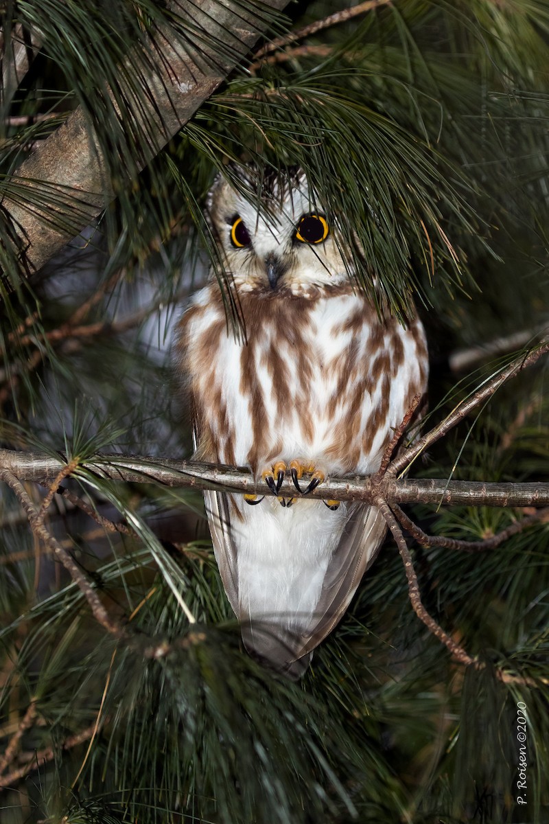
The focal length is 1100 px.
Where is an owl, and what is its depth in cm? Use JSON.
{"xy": [291, 411], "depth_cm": 40.1}
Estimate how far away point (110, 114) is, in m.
0.277
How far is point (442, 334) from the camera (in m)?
0.475
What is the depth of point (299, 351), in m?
0.396
